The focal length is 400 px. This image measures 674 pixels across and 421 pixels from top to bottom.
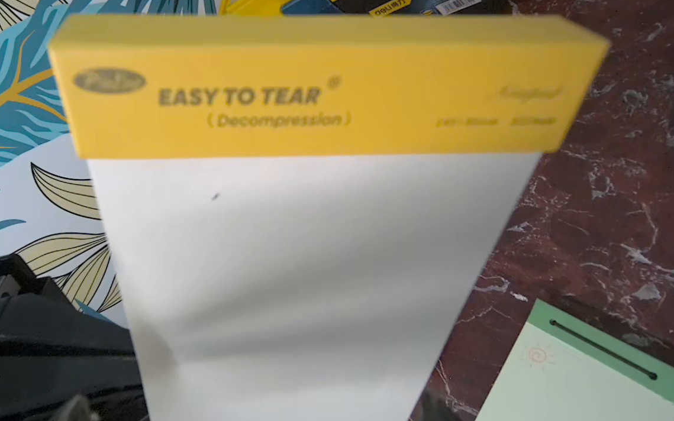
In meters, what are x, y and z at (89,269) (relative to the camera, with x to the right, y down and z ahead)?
(-0.394, 0.090, 0.571)

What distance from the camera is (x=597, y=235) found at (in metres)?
0.368

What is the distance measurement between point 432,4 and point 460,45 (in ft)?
1.478

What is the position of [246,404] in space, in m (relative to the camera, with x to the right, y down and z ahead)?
(-0.030, 0.057, 0.126)

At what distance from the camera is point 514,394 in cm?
35.5

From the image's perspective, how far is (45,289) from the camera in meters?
0.163

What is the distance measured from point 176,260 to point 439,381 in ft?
1.223

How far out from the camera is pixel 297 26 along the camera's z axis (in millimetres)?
65

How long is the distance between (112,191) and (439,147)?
6.4 cm

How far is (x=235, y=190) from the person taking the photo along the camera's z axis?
0.251 feet

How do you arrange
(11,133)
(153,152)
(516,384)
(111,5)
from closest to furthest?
1. (153,152)
2. (516,384)
3. (11,133)
4. (111,5)

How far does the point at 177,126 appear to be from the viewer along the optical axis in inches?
2.50

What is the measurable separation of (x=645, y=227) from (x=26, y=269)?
0.408 meters

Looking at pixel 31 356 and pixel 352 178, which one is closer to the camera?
pixel 352 178

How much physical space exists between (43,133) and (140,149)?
0.565 m

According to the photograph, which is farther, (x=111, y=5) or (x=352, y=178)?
(x=111, y=5)

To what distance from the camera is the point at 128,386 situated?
12.8 cm

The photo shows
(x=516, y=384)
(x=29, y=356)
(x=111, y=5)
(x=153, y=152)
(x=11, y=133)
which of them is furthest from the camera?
(x=111, y=5)

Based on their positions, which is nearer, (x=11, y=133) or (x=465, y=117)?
(x=465, y=117)

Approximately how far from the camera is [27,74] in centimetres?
44.9

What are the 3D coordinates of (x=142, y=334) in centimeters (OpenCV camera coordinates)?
(-5.1, 3.0, 9.7)

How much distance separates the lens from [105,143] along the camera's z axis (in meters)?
0.062

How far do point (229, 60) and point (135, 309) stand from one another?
0.064 m
